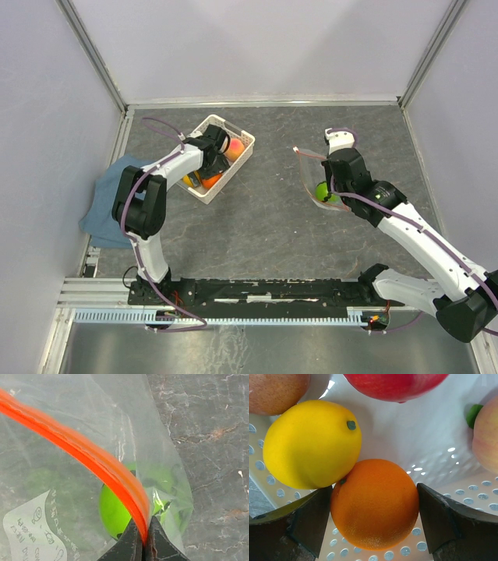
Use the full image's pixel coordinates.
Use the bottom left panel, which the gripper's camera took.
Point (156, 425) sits 37 centimeters from the camera.
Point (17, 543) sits 34 centimeters from the camera.
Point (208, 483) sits 37 centimeters from the camera.
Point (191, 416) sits 38 centimeters from the camera.
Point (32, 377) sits 37 centimeters from the camera.
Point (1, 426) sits 36 centimeters from the camera.
